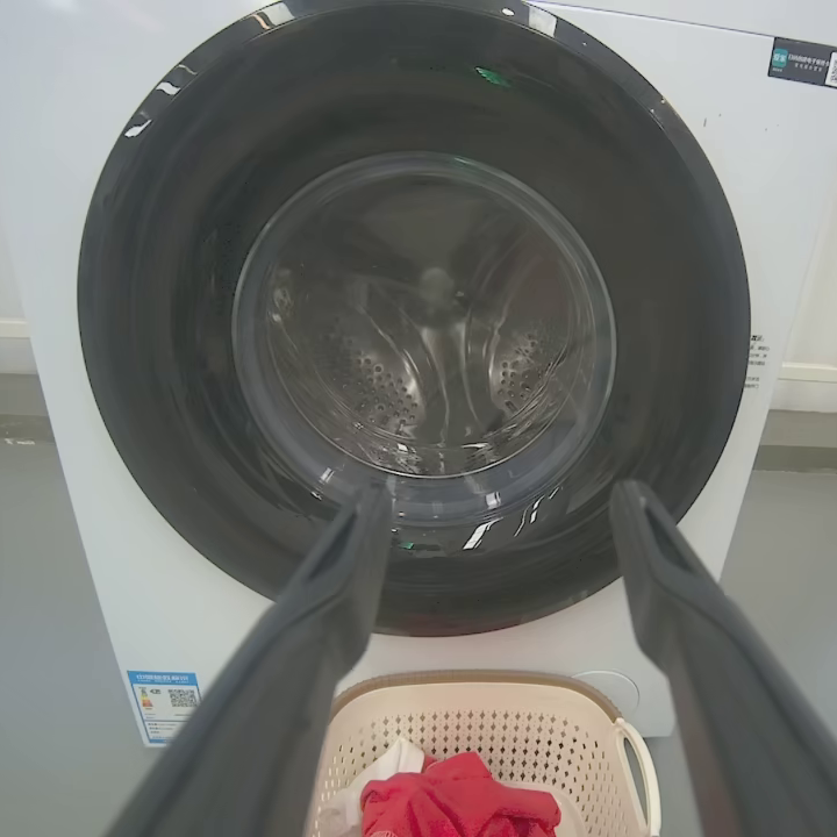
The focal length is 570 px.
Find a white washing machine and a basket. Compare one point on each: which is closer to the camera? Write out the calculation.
White washing machine: at (410, 228), depth: about 41.8 cm
Basket: at (544, 728), depth: about 56.4 cm
Compare the depths: 41.8 < 56.4
Answer: white washing machine
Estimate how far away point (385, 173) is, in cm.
38.0
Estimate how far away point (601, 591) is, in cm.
53.5
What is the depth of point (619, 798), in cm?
48.9
